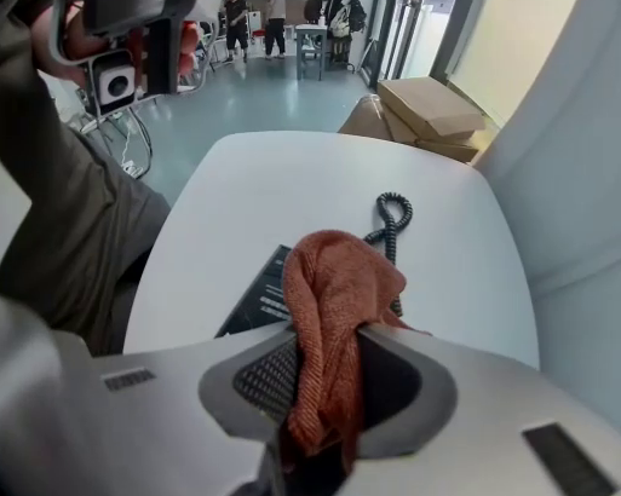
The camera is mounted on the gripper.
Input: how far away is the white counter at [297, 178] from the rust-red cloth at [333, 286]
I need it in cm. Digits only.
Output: 21.8
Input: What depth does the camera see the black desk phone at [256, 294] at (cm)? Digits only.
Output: 15.5
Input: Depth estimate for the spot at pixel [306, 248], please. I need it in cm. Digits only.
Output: 10.9
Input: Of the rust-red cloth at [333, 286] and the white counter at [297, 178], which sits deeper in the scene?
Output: white counter
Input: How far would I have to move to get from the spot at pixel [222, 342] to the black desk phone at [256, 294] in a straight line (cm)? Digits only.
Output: 8.1
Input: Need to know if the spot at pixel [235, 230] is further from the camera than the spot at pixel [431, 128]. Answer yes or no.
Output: no
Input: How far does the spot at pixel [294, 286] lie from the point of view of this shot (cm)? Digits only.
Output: 10.4
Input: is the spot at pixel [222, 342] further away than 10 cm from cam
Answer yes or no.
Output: no
